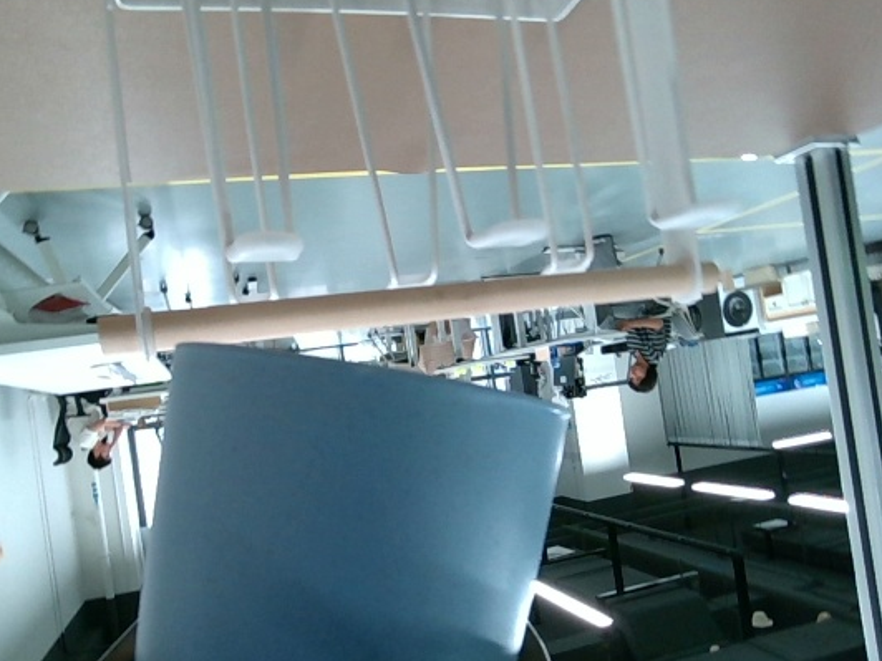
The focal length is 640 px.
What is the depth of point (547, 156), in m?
0.603
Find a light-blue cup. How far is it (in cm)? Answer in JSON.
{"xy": [350, 517], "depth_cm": 10.4}
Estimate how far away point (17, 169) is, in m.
0.453
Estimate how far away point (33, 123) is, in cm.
39.2
